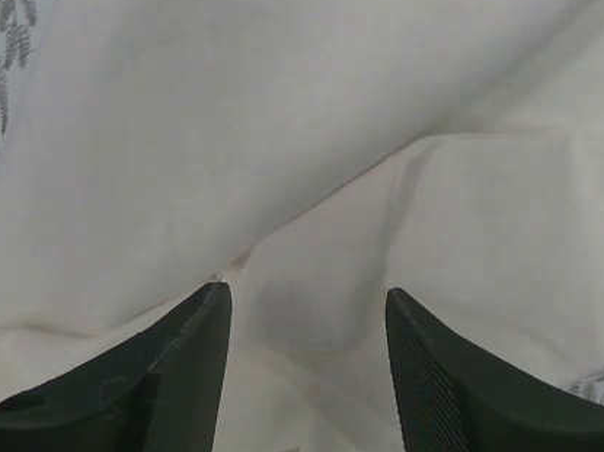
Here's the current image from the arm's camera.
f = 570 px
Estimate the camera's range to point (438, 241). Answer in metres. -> 0.196 metres
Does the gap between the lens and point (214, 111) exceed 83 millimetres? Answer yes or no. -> yes
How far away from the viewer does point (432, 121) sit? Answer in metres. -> 0.182 metres
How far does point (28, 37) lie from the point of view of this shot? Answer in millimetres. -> 207 millimetres
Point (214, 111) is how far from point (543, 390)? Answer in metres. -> 0.139 metres
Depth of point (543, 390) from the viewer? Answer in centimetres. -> 8.1 centimetres
